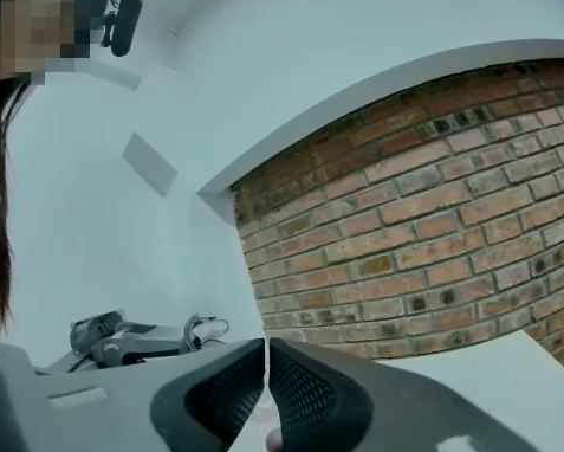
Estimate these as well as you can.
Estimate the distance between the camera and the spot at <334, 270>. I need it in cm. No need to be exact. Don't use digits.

forty-nine centimetres

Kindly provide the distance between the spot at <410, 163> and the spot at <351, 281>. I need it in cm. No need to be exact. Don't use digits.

thirty-five centimetres

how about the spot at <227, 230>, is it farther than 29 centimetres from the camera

yes

